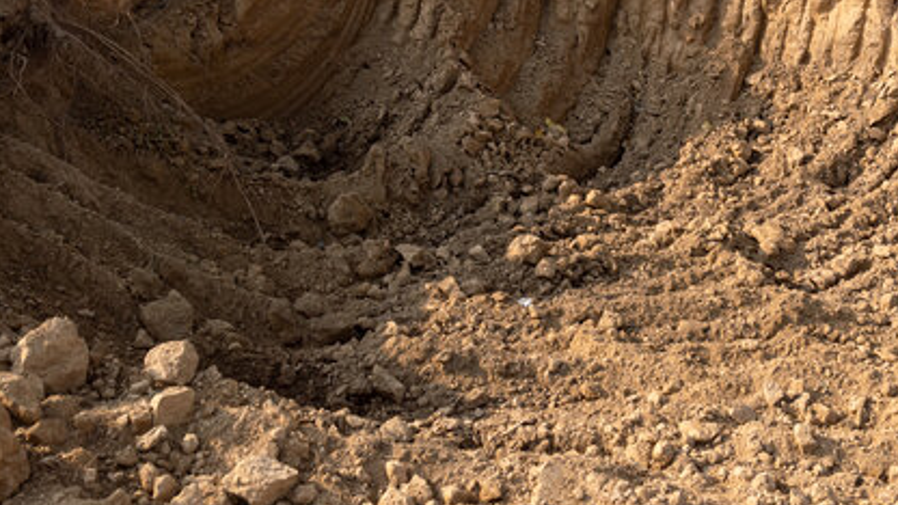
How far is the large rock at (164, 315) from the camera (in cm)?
386.3
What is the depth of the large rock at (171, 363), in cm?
326.0
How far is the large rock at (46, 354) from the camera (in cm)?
309.2
